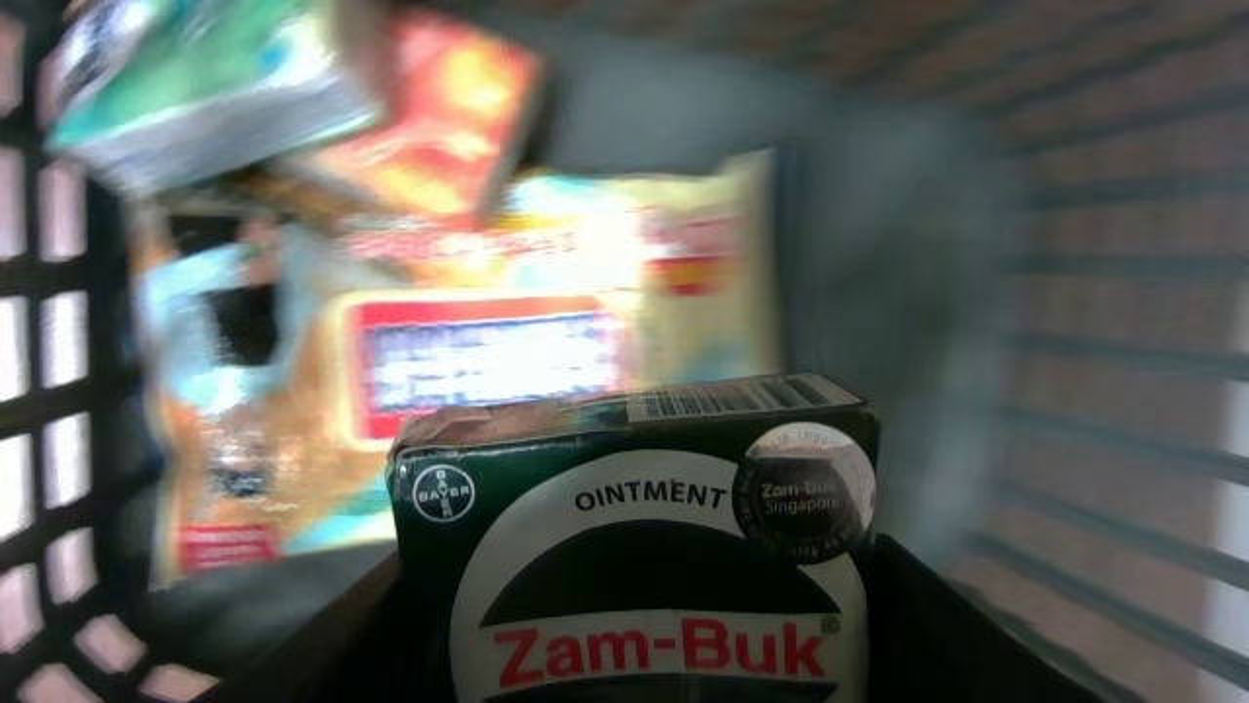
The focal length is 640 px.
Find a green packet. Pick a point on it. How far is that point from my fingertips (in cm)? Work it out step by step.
Where the fingertips would meet: pixel (623, 577), depth ~ 9.5 cm
Green packet: pixel (635, 526), depth ~ 6.9 cm
Ahead = object depth - fingertip depth = 6.9 - 9.5 = -2.6 cm
Right of the fingertips ~ 0.2 cm
Down from the fingertips ~ -1.5 cm
Straight-line distance = sqrt(ahead**2 + right**2 + down**2) = sqrt((-2.6)**2 + 0.2**2 + (-1.5)**2) = 3.0 cm
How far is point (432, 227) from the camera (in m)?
0.202
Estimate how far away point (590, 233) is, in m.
0.214
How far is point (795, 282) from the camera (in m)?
0.278
